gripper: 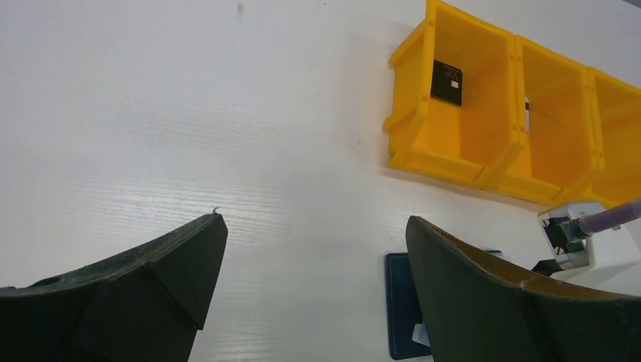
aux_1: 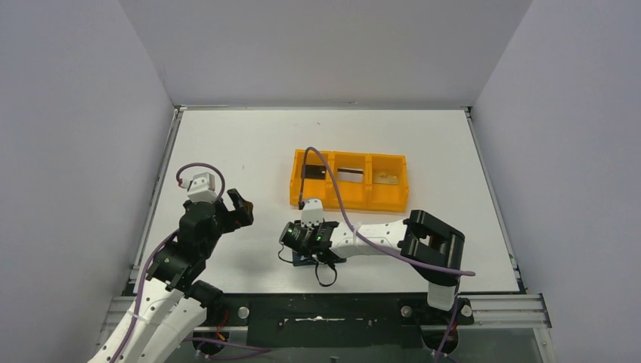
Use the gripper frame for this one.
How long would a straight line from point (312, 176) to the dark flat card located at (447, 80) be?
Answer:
Estimated: 23.3cm.
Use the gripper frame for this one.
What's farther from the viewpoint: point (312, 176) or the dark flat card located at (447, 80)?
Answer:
My answer is the dark flat card located at (447, 80).
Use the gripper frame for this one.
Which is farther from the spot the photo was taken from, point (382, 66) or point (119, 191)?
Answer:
Point (382, 66) sits farther back.
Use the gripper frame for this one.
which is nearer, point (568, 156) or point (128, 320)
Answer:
Point (128, 320), by the look of it.
